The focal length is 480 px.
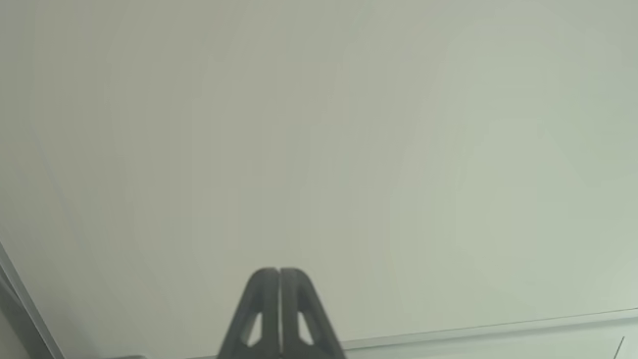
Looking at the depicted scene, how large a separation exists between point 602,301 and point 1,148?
3.503ft

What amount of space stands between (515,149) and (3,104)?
2.403ft

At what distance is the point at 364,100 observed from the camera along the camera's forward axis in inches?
27.24

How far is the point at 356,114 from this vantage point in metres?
0.700

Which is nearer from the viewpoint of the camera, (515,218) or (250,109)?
(250,109)

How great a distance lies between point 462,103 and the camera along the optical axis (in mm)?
714

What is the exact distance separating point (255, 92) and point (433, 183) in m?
0.310

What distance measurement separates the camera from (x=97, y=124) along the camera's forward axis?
65.6cm

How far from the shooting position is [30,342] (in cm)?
82.7

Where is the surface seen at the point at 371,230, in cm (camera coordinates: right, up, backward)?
(8.8, -8.4, -79.9)

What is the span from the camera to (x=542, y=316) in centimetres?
92.6

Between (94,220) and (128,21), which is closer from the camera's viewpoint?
(128,21)

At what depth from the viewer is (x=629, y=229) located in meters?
0.856

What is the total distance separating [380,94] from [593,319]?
0.646 metres

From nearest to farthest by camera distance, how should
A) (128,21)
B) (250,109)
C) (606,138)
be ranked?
(128,21) → (250,109) → (606,138)

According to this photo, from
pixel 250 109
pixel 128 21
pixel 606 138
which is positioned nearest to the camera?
pixel 128 21

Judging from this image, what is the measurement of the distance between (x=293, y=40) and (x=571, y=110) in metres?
0.420

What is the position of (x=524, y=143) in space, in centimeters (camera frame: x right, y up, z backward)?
(31.0, 5.2, -75.6)

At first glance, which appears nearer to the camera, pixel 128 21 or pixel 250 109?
pixel 128 21

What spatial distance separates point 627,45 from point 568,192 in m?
0.230

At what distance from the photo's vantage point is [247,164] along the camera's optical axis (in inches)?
28.14

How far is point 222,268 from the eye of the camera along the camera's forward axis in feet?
2.622

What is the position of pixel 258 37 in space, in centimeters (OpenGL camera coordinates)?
(-7.8, 17.8, -63.4)
